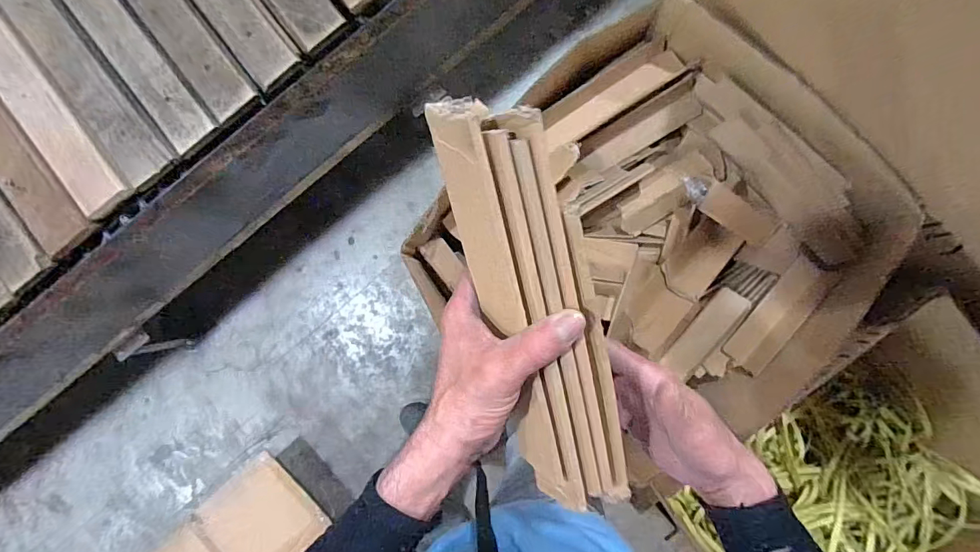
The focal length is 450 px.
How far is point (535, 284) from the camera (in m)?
0.255
